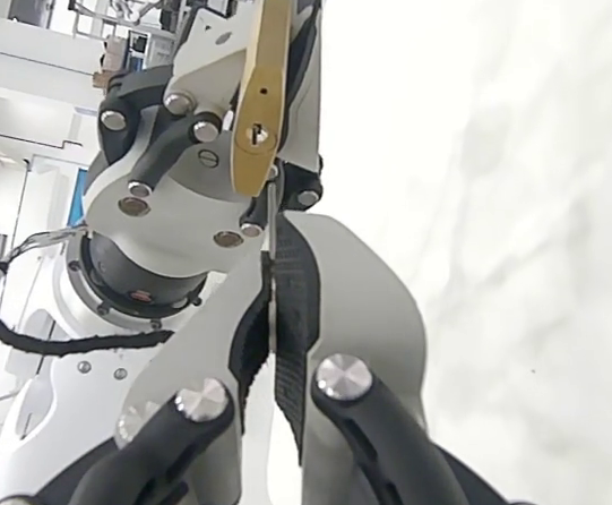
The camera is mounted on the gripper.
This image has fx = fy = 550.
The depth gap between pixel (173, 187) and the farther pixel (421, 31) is 213 millimeters.
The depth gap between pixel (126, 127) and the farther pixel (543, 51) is 102 millimeters.
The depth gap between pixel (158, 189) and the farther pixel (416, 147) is 196 millimeters.
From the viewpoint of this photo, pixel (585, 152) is 251 millimeters away.
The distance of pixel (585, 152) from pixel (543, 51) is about 66 millimeters.
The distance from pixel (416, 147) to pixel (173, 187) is 240 millimeters.
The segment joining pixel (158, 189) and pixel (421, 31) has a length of 289 millimeters.
